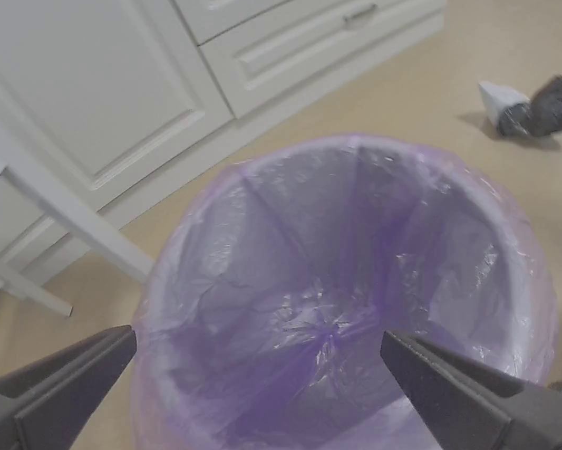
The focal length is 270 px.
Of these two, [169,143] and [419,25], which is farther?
[419,25]

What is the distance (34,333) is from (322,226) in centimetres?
75.3

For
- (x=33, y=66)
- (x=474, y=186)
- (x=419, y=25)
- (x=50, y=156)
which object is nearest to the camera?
(x=474, y=186)

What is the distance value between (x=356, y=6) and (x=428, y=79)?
0.253 metres

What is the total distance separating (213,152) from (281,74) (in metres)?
0.238

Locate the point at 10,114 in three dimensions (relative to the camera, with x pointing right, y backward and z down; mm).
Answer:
(-478, -322, -187)

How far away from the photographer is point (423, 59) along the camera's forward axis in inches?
25.26

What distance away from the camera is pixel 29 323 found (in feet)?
1.732

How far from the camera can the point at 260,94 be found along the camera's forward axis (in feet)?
1.856

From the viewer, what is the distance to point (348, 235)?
25.4 centimetres

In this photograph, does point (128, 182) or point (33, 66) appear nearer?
point (33, 66)

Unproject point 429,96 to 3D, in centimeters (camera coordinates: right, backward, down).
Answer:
(35.0, -55.4, -28.9)

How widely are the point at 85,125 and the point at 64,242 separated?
0.317 metres

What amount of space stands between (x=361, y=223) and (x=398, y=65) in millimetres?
657

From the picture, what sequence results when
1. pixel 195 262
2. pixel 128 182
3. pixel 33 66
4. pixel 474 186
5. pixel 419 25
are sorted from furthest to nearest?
pixel 419 25, pixel 128 182, pixel 33 66, pixel 195 262, pixel 474 186

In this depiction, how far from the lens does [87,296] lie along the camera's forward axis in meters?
0.526

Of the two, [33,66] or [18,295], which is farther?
[18,295]

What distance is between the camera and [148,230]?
0.585 m

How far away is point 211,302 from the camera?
0.650 feet

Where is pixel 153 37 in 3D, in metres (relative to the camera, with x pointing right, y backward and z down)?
(-0.221, -0.383, -0.328)

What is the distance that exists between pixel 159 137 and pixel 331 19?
1.553 feet

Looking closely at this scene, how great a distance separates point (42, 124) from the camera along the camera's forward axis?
370 millimetres

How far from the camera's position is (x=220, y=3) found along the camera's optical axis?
0.396m
